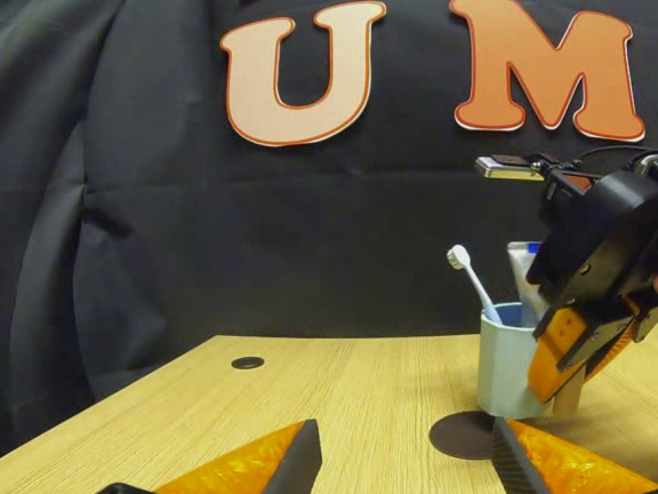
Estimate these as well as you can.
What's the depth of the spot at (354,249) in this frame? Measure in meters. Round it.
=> 0.65 meters
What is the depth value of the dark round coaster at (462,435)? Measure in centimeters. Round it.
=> 32 centimeters
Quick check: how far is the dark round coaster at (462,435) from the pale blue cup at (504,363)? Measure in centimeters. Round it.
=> 13 centimeters
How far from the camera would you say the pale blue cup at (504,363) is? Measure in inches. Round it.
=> 11 inches
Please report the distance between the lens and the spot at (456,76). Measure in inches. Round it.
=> 22 inches
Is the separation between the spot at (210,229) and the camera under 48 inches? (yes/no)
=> Yes
